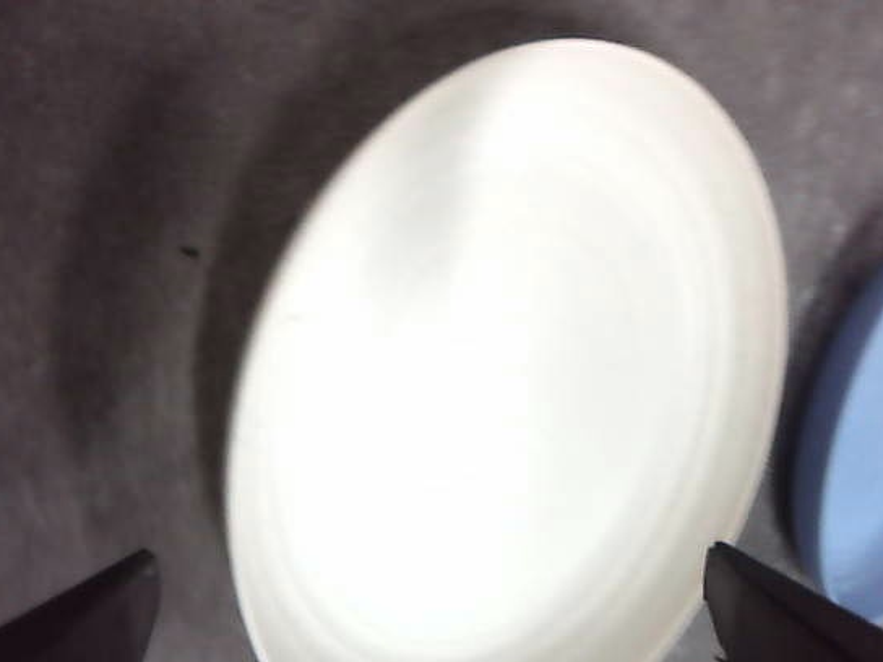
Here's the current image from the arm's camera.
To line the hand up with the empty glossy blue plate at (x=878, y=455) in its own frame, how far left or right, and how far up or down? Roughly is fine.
0.22 metres right; 0.09 metres down

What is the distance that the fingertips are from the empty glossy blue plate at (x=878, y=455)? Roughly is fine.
About 0.33 metres

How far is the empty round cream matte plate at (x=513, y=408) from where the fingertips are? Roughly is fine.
About 0.11 metres

